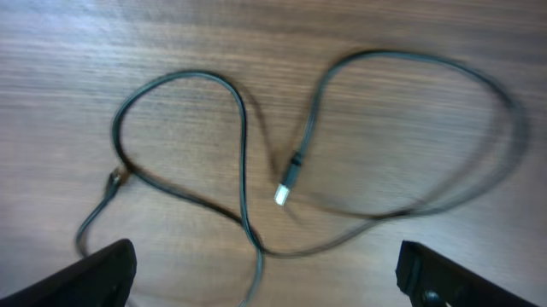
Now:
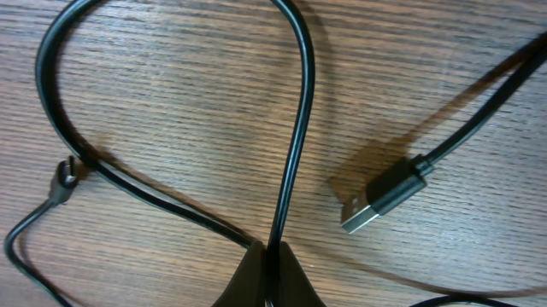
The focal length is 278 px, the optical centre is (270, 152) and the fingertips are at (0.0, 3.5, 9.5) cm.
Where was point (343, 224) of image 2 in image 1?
[275, 202]
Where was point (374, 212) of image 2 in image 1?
[286, 189]
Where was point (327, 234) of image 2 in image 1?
[270, 212]
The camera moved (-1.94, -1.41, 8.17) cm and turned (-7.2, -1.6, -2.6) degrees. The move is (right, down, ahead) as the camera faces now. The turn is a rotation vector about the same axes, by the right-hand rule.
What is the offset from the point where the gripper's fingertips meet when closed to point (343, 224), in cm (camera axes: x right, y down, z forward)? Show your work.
Same point in image 1: (275, 202)
Lens distortion: small
Corrected for the turn = (275, 202) rotated by (7.2, 1.6, 2.6) degrees = (281, 167)
Shift in x = 281 - 343 = -62 px
Pixels from centre = 281 - 270 = 11 px
Depth = (focal length * move right - pixels from centre * move ahead) / shift = (278 * (-1.94) - 11 * 8.17) / (-62) = (-539.32 - 89.87) / (-62) = -629.19 / (-62) = 10.1 cm
Right of the camera = (x - centre x) * depth / focal length = (343 - 270) * 10.1 / 278 = 2.7 cm
Down from the camera = (y - centre y) * depth / focal length = (224 - 152) * 10.1 / 278 = 2.6 cm
From the fingertips = (right, down, depth) - fingertips = (2.7, 2.6, 10.1) - (0.0, 3.5, 9.5) = (2.7, -0.9, 0.6) cm
Between the fingers? maybe
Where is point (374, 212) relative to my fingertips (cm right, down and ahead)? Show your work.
Same point in image 1: (286, 189)
Lens distortion: small
Corrected for the turn = (286, 189) rotated by (7.2, 1.6, 2.6) degrees = (293, 155)
Shift in x = 293 - 374 = -81 px
Pixels from centre = 293 - 270 = 23 px
Depth = (focal length * move right - pixels from centre * move ahead) / shift = (278 * (-1.94) - 23 * 8.17) / (-81) = (-539.32 - 187.91) / (-81) = -727.23 / (-81) = 9.0 cm
Right of the camera = (x - centre x) * depth / focal length = (374 - 270) * 9.0 / 278 = 3.4 cm
Down from the camera = (y - centre y) * depth / focal length = (212 - 152) * 9.0 / 278 = 1.9 cm
From the fingertips = (right, down, depth) - fingertips = (3.4, 1.9, 9.0) - (0.0, 3.5, 9.5) = (3.4, -1.6, -0.5) cm
Between the fingers? maybe
